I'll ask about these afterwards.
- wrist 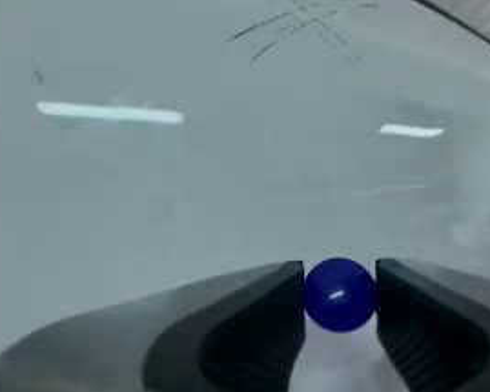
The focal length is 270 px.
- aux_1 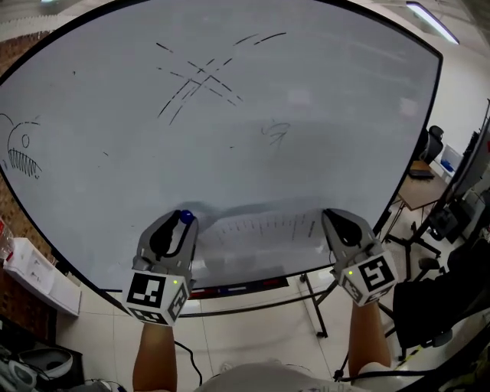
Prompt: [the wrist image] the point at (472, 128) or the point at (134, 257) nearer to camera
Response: The point at (134, 257)

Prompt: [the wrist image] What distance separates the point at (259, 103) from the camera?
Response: 17.6 centimetres

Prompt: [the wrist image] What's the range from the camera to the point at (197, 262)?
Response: 14.6 centimetres

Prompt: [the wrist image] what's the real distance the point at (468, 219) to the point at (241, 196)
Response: 22.1 centimetres

